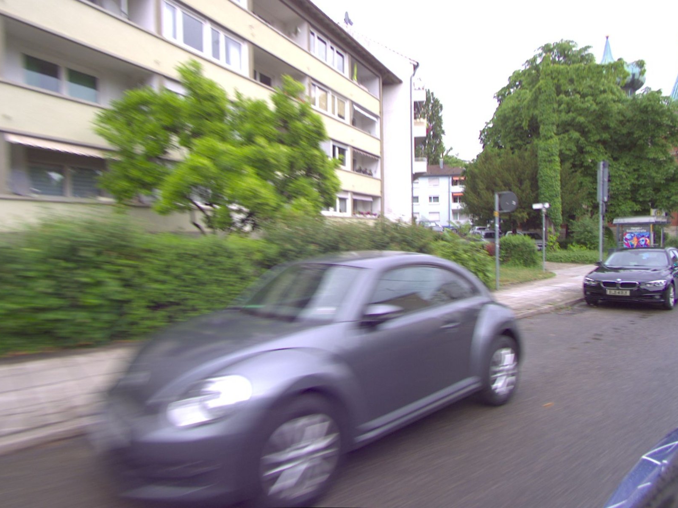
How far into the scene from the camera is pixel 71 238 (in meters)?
5.37

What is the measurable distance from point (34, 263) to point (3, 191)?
6665 mm

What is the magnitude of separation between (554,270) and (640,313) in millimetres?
9385

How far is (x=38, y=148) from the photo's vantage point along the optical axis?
11941mm

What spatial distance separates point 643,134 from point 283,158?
29.3 metres

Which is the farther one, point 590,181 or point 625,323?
point 590,181

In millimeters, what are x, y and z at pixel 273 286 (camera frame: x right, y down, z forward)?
(-611, 287, 3869)

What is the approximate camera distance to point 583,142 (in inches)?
1195

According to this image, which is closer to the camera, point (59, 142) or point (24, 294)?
point (24, 294)

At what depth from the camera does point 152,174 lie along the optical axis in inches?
411

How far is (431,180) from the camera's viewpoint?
7168 centimetres

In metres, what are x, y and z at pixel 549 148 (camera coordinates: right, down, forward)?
(12.85, -6.23, 26.34)

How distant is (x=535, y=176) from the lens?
27909mm

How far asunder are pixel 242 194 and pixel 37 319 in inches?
164

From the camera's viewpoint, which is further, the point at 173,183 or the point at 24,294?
the point at 173,183

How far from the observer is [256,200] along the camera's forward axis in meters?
8.55

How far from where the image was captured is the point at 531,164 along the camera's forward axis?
27176 mm

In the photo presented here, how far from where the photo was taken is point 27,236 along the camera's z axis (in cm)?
549

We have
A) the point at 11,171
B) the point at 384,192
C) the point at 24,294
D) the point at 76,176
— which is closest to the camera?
the point at 24,294

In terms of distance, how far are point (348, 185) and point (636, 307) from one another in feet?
58.1

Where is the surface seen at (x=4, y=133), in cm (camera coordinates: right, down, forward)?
(-824, -284, 991)

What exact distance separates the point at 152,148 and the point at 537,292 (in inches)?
436

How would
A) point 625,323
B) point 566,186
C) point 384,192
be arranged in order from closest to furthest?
1. point 625,323
2. point 566,186
3. point 384,192
